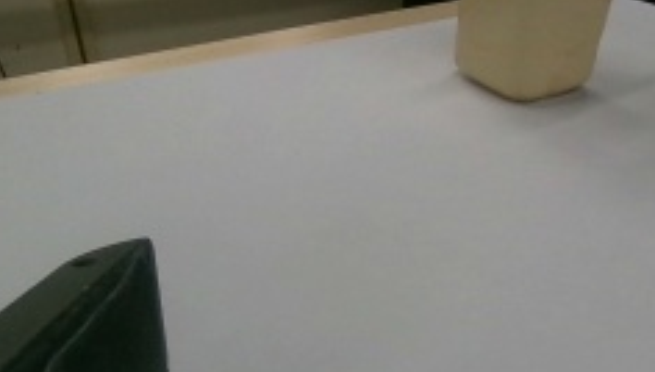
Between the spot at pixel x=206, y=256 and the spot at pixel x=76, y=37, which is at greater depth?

The spot at pixel x=76, y=37

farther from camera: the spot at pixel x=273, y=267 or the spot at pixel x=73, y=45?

The spot at pixel x=73, y=45

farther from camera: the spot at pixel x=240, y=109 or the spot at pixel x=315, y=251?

The spot at pixel x=240, y=109

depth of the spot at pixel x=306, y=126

37 centimeters

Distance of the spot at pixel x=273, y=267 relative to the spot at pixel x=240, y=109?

16 centimeters

